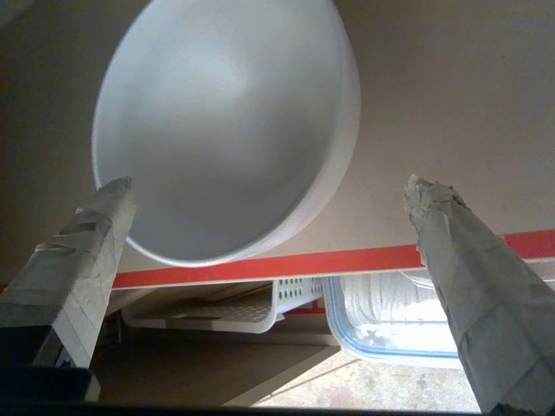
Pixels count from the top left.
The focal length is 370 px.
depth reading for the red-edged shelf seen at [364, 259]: 6.5 inches.
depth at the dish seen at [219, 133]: 7.0 inches.
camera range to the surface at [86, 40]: 11.1 inches.
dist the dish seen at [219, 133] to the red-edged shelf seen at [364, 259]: 3.5 inches.
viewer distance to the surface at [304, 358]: 19.2 inches.
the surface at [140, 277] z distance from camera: 8.9 inches.
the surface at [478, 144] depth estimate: 6.0 inches.
